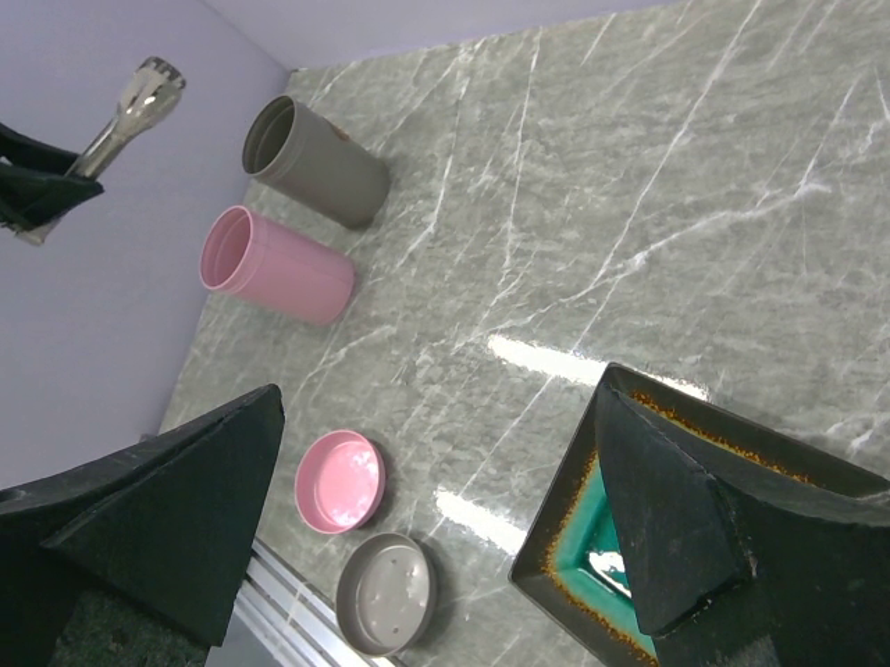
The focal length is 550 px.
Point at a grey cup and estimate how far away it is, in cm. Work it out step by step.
Position in the image: (298, 153)
Endpoints: (253, 124), (378, 207)
Span in the image = sqrt((378 - 253)**2 + (207 - 124)**2) = 150 px
Physical span ~ 18.3 cm
Depth = focal length * physical span / span in the image = 550 * 18.3 / 150 = 67.1 cm
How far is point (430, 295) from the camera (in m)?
0.632
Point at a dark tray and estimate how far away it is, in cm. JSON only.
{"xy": [566, 570], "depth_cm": 44.3}
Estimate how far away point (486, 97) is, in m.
0.664
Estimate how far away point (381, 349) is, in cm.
65.5
